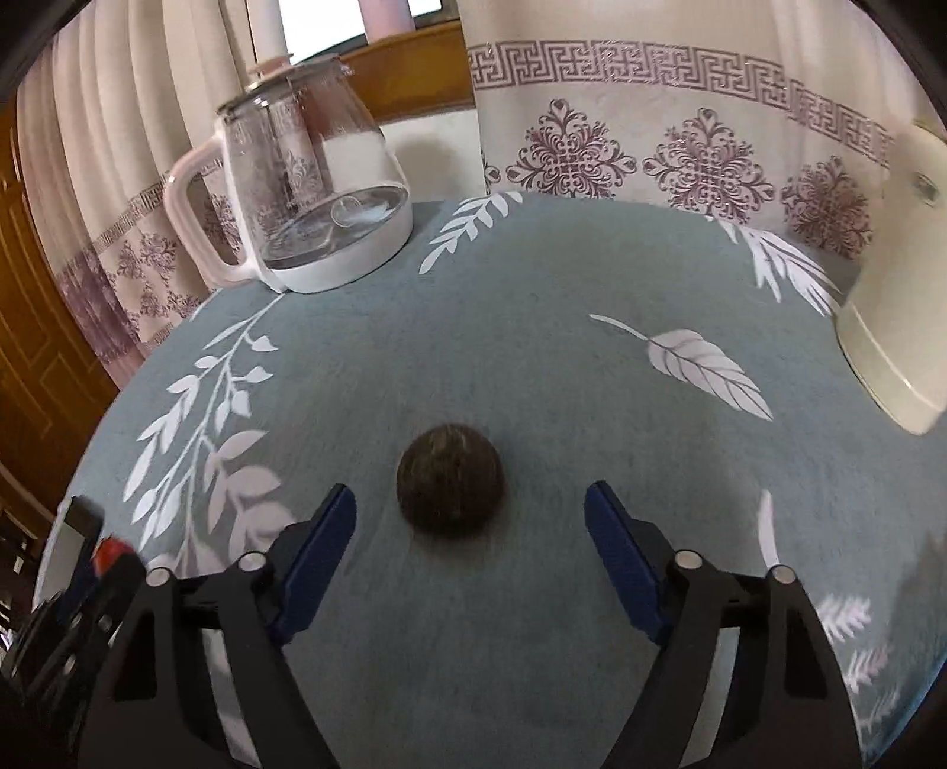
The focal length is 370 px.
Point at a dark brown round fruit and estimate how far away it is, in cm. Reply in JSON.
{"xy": [449, 487], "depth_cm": 12.3}
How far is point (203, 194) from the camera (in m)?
0.45
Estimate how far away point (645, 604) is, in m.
0.07
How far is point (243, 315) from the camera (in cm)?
27.6
